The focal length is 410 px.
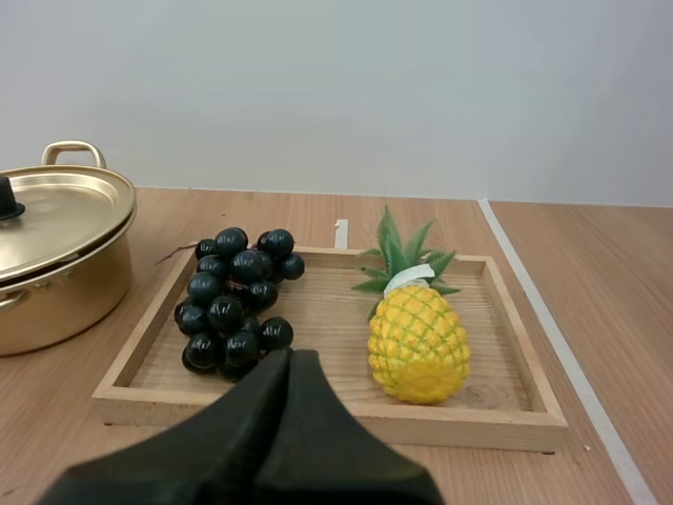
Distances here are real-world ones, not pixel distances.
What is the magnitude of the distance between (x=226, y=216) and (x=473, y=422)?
12.75 inches

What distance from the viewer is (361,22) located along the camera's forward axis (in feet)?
1.265

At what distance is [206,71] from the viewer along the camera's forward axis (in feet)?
1.365

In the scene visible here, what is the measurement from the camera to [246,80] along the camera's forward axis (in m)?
0.420

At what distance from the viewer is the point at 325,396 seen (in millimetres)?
88

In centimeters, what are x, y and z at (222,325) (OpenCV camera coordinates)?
(-6.7, 4.0, 23.4)

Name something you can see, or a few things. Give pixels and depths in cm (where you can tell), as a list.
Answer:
- grapes (233,300): 24.2 cm
- tray (326,358)
- pineapple (420,341): 21.5 cm

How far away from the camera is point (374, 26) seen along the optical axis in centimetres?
38.7

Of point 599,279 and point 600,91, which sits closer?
point 599,279

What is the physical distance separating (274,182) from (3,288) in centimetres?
29.9

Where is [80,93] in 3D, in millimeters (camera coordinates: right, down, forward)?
(-278, -176, 434)

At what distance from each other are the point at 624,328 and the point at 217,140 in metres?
0.430

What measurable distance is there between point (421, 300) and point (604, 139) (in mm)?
352

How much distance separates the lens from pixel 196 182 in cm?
48.9

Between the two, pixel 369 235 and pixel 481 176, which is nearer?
pixel 369 235

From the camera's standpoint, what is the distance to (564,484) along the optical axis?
21.5cm

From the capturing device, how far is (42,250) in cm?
25.4
